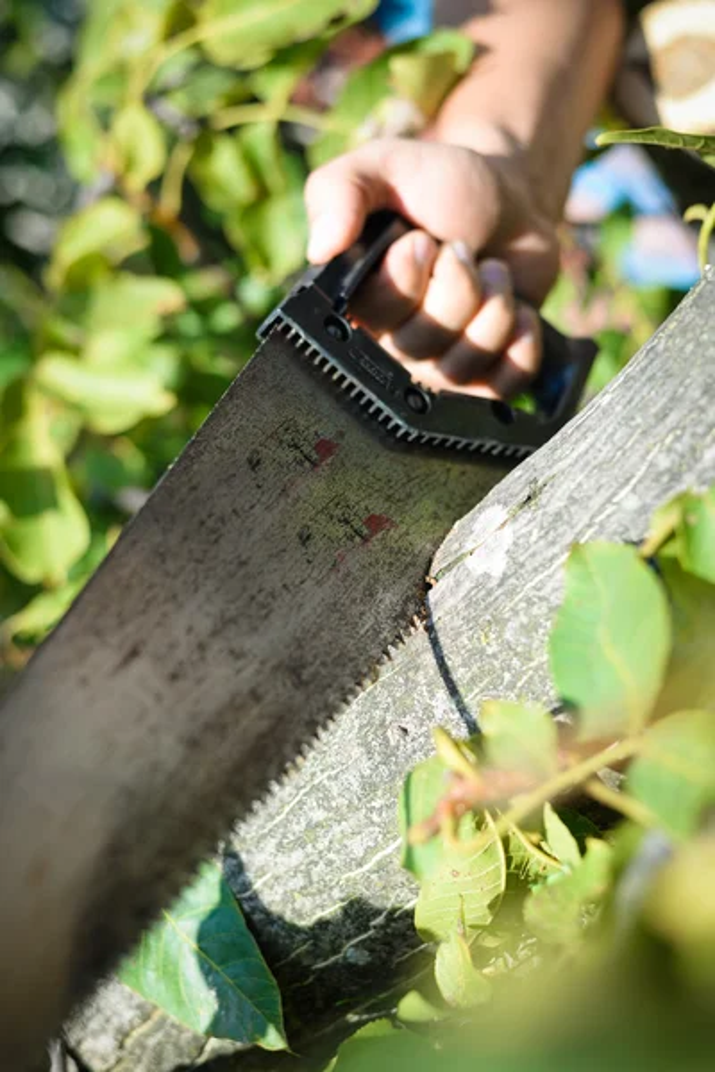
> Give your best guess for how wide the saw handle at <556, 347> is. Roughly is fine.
13 cm
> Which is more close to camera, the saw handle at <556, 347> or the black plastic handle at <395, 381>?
the black plastic handle
